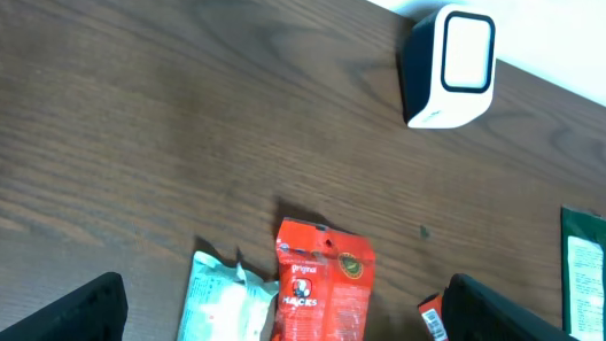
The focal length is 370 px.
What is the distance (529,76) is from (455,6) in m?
0.25

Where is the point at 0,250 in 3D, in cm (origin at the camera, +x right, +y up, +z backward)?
(-24.3, -6.5, -28.4)

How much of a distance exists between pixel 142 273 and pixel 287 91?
23.3 centimetres

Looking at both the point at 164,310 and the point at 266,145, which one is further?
the point at 266,145

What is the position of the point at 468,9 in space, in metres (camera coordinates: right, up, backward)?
(0.177, 0.172, -0.403)

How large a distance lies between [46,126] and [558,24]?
0.58 metres

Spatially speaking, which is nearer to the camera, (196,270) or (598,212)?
(196,270)

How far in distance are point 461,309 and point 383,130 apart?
37.0 cm

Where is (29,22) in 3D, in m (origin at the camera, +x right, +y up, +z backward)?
(-0.250, 0.135, -0.320)

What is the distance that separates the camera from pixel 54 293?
293 mm

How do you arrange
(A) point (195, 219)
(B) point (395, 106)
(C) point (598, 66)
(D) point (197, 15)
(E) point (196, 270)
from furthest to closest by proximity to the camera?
(C) point (598, 66), (B) point (395, 106), (D) point (197, 15), (A) point (195, 219), (E) point (196, 270)

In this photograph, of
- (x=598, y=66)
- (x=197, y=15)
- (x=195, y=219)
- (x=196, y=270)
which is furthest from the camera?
(x=598, y=66)

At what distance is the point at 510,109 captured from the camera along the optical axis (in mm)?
535

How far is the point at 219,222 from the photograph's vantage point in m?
0.35

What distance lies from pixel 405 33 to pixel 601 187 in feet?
1.26

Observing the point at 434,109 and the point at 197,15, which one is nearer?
the point at 197,15

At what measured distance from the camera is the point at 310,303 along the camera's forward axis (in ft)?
1.09

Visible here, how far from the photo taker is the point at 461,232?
463 millimetres

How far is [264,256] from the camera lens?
1.199ft

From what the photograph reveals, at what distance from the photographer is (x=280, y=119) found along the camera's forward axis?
0.40m

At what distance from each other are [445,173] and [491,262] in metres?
0.12

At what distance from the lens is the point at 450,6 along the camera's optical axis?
1.292 feet

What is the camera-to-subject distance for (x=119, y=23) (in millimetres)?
351
